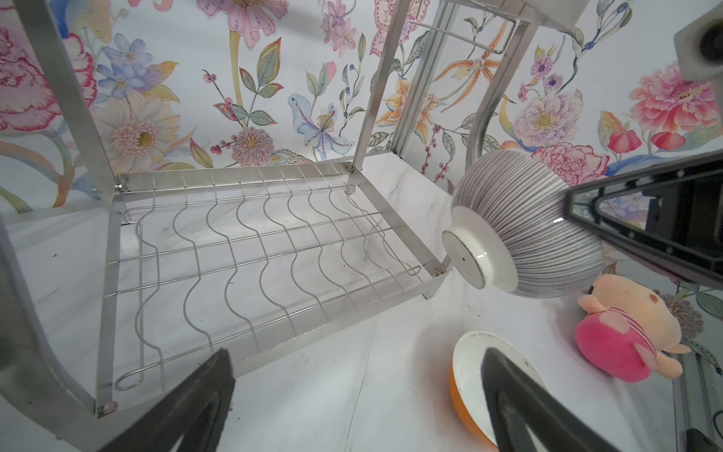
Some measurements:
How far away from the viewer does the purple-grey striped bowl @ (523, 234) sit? 157 millimeters
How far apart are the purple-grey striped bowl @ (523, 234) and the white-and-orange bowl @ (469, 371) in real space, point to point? 251 millimeters
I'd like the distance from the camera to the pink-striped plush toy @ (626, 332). 359 millimeters
